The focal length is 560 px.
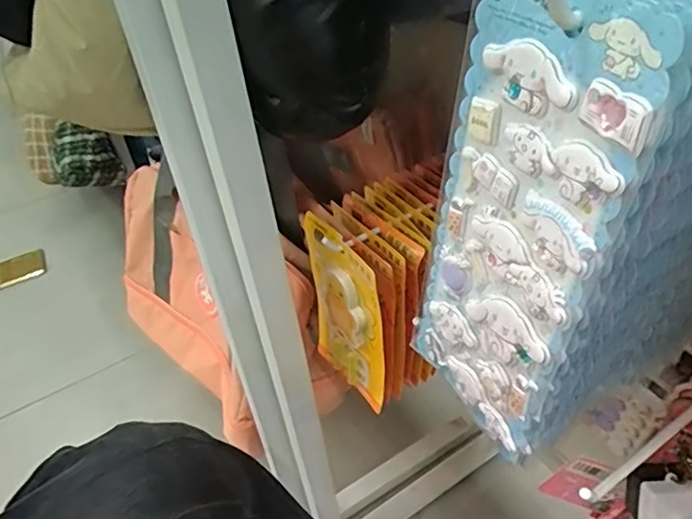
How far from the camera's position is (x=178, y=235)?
82.7 cm

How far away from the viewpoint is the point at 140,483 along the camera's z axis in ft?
1.122

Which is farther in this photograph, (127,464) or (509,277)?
(127,464)

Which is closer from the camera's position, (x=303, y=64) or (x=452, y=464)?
(x=303, y=64)

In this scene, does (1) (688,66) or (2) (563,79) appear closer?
(1) (688,66)

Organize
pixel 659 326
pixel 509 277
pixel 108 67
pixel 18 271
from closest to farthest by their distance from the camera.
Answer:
pixel 509 277
pixel 659 326
pixel 108 67
pixel 18 271

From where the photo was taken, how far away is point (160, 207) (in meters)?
0.827

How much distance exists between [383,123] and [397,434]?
2.318ft

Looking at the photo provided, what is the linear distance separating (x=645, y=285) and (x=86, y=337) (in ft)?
4.558

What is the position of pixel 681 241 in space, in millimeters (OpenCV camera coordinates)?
(141, -7, 237)

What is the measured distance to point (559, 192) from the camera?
211 millimetres

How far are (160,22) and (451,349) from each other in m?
0.260

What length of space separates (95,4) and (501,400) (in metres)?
0.339

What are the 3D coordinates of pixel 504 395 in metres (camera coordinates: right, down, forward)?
(0.077, 0.066, 0.275)

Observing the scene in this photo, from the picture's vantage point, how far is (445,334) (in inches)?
12.21

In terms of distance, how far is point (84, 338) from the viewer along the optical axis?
4.538 feet

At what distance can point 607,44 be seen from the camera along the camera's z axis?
0.592 feet

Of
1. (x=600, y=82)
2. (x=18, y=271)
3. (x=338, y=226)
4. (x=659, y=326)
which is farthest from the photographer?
(x=18, y=271)

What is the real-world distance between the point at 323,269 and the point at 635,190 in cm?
34.3

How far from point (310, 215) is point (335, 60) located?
17.7 cm

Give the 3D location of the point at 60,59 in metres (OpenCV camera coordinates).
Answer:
(-0.201, -0.141, 0.398)

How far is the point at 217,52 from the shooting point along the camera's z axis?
33.6 centimetres

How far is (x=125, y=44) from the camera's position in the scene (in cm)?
38.4
